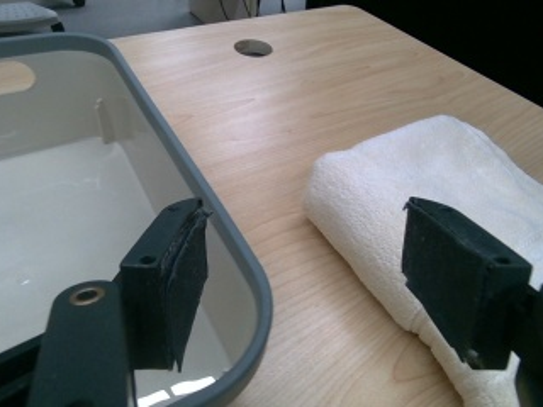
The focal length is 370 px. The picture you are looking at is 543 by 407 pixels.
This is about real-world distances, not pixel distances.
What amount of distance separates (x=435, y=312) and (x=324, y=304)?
0.153m

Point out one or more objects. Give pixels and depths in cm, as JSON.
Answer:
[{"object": "towel", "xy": [452, 189], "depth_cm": 25.2}]

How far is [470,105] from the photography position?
0.426m

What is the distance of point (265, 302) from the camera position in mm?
131

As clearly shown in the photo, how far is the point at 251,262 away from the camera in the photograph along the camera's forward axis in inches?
5.61

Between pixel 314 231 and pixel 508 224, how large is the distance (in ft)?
0.409

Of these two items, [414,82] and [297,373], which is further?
[414,82]

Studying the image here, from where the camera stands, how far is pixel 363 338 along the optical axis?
221 millimetres

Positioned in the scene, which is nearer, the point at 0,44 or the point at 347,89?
the point at 0,44

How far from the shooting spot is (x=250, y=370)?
11.6 centimetres

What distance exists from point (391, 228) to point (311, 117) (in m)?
0.190

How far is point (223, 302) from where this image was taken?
0.601ft

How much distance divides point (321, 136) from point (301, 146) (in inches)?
1.09

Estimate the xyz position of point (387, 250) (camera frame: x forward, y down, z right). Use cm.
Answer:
(20.9, 2.6, 6.6)

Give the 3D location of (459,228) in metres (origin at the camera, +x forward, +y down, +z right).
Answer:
(0.082, 0.005, 0.042)

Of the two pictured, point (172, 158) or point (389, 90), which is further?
point (389, 90)

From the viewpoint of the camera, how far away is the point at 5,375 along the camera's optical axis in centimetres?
5.8

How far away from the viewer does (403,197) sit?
0.225 m
